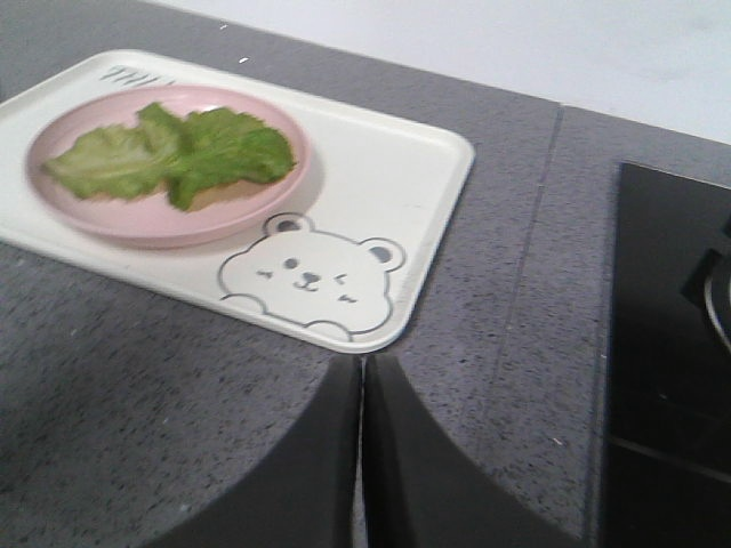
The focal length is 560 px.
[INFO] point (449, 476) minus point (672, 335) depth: -28cm.
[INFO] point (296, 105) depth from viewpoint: 54cm.
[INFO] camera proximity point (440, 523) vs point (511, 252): Point (440, 523).
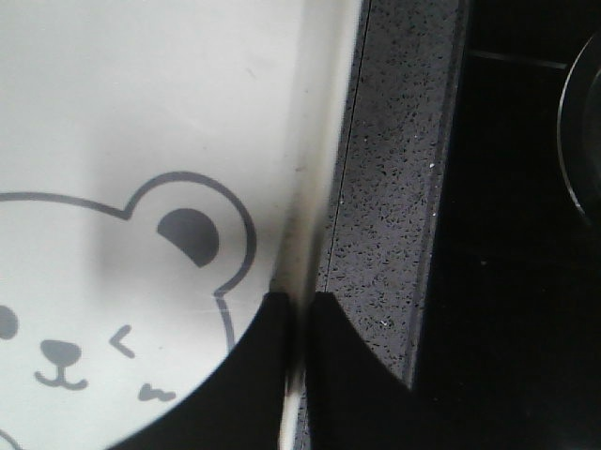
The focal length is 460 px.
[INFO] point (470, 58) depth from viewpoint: 28cm.
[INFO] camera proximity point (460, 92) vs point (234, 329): Point (234, 329).
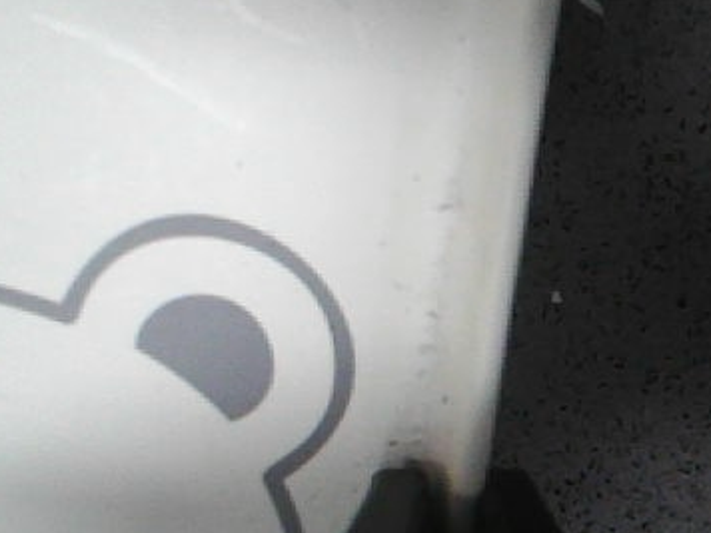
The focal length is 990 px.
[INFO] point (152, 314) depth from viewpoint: 12cm.
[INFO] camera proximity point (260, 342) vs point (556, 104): Point (260, 342).
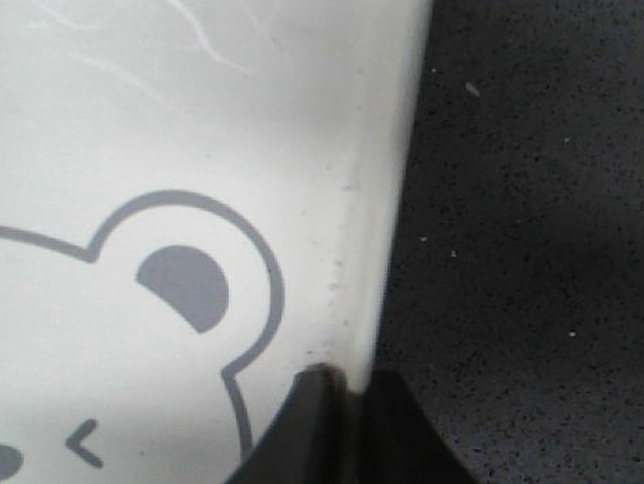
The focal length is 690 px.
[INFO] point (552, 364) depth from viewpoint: 28cm.
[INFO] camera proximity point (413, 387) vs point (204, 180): Point (204, 180).
